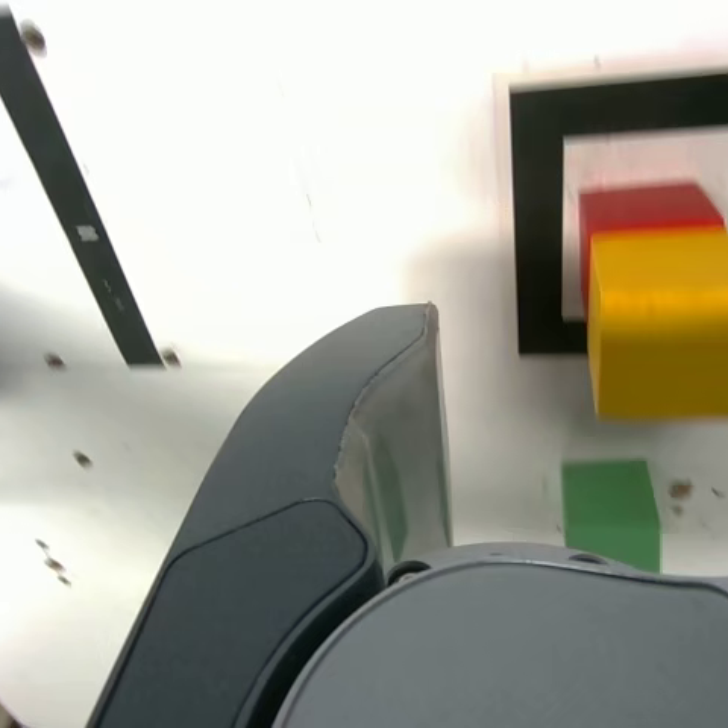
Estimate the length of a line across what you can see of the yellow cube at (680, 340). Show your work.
True size ≈ 5.5 cm
Edges: (680, 229), (680, 417)
Apparent size = 417 − 229 = 188 px
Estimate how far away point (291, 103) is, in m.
0.21
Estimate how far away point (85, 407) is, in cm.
30.7
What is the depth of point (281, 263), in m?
0.24
